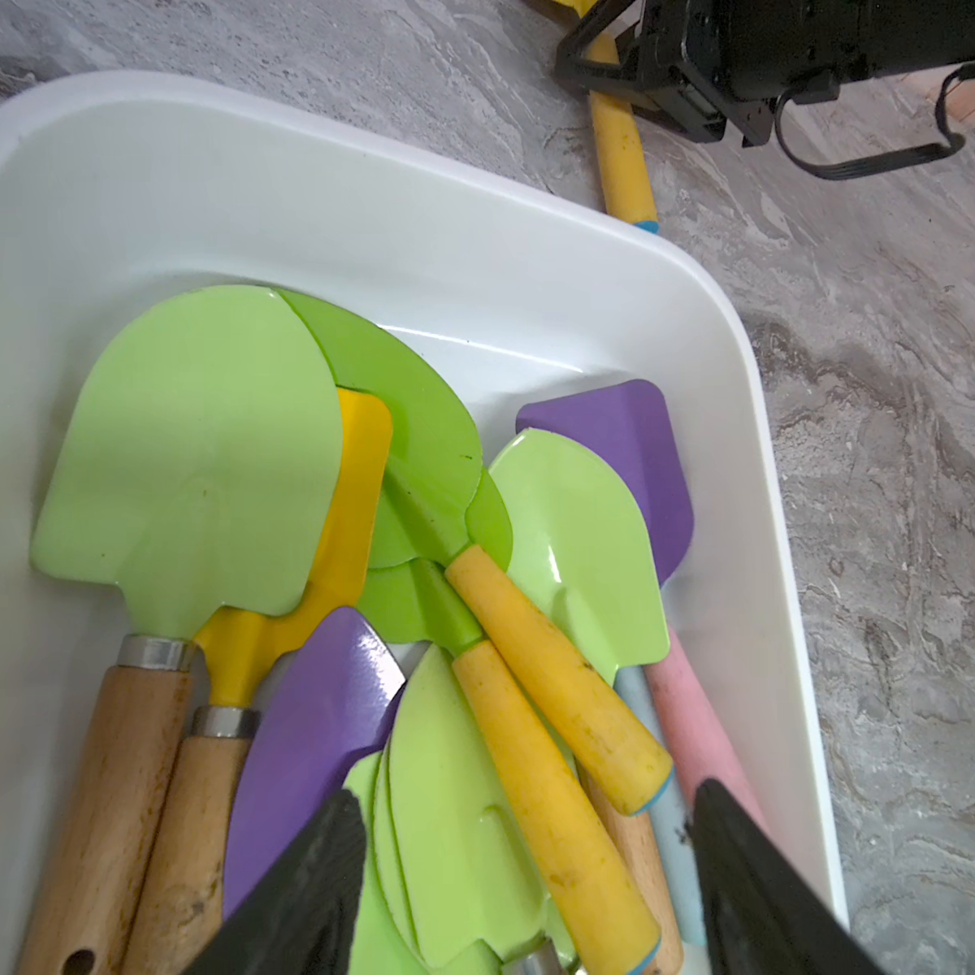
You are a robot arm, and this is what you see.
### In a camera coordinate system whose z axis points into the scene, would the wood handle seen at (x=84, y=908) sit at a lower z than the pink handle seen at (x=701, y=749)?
yes

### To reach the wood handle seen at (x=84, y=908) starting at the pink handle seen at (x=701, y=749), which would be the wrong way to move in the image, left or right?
right

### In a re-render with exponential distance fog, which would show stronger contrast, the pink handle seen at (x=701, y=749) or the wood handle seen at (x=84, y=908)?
the wood handle

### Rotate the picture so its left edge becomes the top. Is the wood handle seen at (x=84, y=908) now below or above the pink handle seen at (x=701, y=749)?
above

